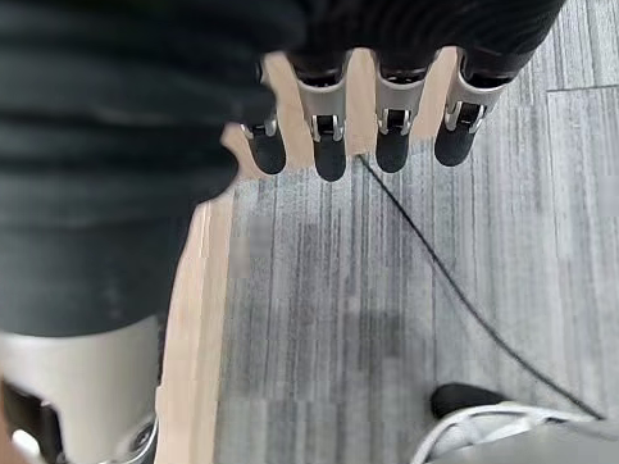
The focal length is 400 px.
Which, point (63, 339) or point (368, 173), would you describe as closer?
point (63, 339)

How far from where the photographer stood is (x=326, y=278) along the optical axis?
65.5cm

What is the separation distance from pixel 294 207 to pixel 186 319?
0.26 m

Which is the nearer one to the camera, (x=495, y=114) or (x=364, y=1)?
(x=364, y=1)

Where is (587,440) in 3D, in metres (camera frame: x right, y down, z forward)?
(0.124, 0.093, 0.175)

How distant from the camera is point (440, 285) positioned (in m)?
0.61

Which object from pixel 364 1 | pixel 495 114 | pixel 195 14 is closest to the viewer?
pixel 195 14

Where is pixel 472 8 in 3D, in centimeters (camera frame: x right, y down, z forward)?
(2.9, -4.0, 7.4)

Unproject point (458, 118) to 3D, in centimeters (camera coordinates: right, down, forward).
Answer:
(5.5, -4.2, 15.3)

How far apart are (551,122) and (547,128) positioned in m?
0.01

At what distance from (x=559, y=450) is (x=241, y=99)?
7.92 inches

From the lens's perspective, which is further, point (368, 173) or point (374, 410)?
point (368, 173)

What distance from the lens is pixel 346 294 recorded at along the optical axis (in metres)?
0.64

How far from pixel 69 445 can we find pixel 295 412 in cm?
59.3

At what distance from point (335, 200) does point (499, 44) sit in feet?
1.96

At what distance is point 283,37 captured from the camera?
62mm

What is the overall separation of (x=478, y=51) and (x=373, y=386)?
57.1cm

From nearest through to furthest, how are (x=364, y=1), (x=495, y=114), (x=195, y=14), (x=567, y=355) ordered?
(x=195, y=14) < (x=364, y=1) < (x=567, y=355) < (x=495, y=114)

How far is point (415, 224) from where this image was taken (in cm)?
64.4

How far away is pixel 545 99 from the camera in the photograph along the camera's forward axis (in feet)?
2.13

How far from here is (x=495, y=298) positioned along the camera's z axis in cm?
58.8

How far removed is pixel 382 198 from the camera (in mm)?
667

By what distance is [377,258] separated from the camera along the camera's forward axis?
644mm
